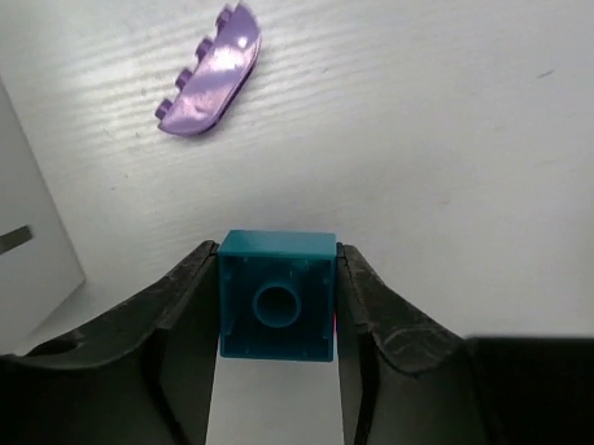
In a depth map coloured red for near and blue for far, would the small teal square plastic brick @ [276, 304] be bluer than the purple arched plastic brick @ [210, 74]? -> no
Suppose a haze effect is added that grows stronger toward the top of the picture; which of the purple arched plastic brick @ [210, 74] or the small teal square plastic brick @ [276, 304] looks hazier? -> the purple arched plastic brick
